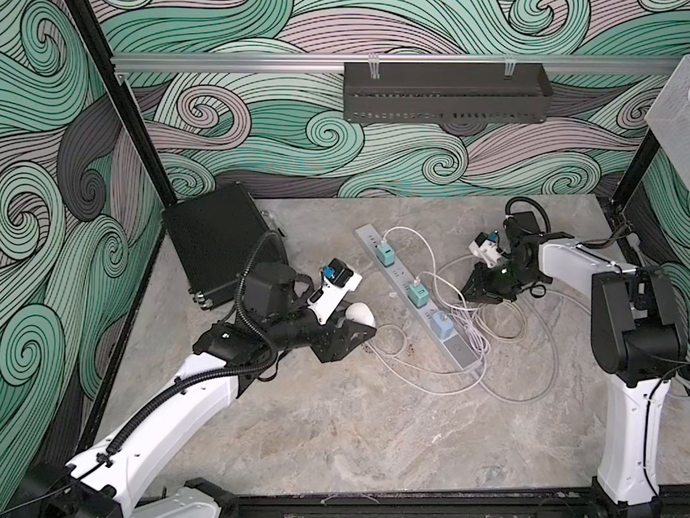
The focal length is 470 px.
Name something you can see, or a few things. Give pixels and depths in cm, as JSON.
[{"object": "beige coiled cable", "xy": [478, 399], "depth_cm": 89.9}, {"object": "white usb cable", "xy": [484, 360], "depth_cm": 91.9}, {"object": "small teal usb charger", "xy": [386, 257], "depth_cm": 103.5}, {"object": "black metal box", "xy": [212, 224], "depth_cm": 110.8}]
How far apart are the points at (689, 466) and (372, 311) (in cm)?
63.5
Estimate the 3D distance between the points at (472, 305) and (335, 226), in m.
0.398
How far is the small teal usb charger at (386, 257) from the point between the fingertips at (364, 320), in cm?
27.1
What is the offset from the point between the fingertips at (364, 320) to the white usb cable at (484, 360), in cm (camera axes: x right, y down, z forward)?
23.0, 10.1, 13.4
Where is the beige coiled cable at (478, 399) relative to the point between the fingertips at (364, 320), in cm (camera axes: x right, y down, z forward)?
21.4, 16.9, 11.4
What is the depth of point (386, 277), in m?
1.062
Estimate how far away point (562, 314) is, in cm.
101.7
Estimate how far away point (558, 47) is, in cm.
96.3
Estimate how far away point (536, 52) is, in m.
0.972
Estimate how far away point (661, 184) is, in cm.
110.9
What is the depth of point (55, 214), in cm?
83.5
